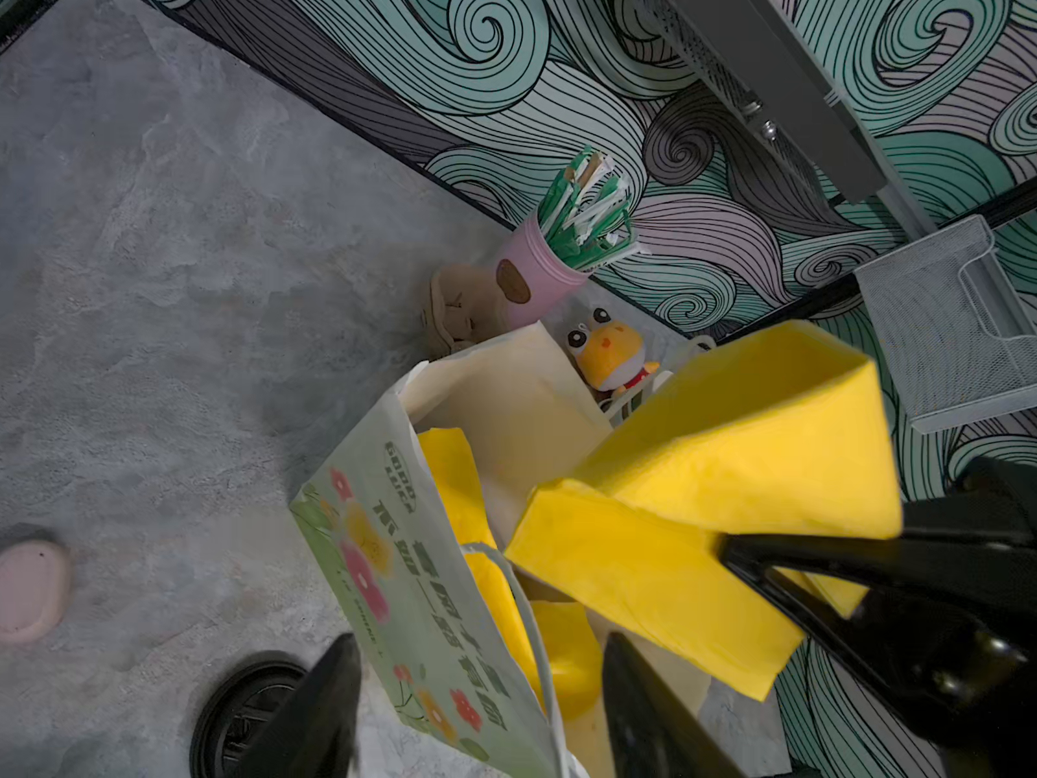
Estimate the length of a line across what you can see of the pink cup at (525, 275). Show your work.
Real size ~ 9.3 cm
Opposite edges: (501, 247), (552, 305)
Size in pixels = sqrt((552 - 501)**2 + (305 - 247)**2) = 77 px
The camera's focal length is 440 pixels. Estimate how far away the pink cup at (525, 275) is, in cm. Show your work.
Distance = focal length * real size / size in pixels = 440 * 9.3 / 77 = 53.1 cm
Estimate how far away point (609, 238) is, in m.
0.514
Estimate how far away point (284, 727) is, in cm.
6.6
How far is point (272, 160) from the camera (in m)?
0.519
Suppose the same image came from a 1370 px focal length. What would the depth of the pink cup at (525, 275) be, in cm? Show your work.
Distance = focal length * real size / size in pixels = 1370 * 9.3 / 77 = 165.5 cm
